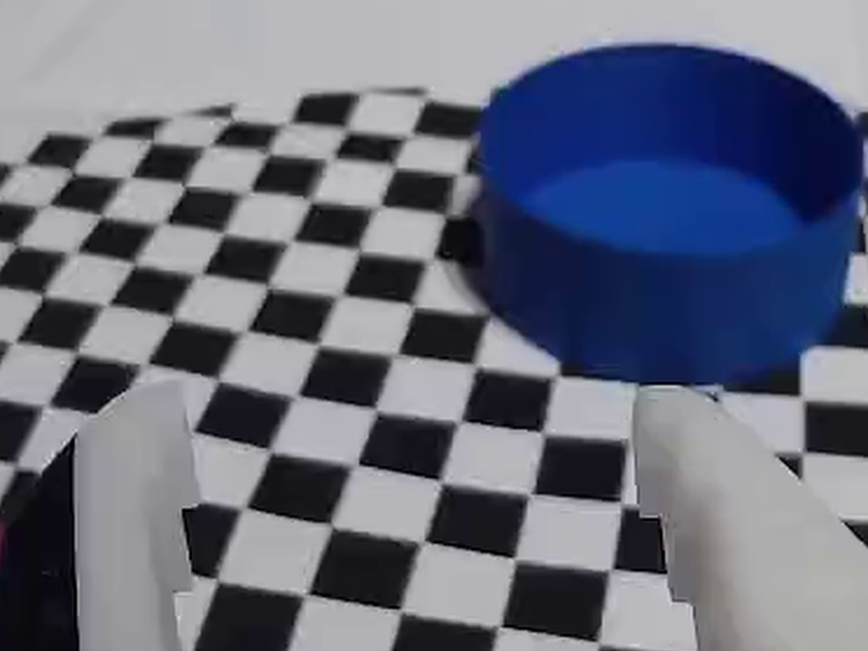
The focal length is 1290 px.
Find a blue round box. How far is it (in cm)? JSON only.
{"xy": [670, 213], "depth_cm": 36.8}
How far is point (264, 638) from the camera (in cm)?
24.2
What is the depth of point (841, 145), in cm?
33.8
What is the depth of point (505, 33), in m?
0.452
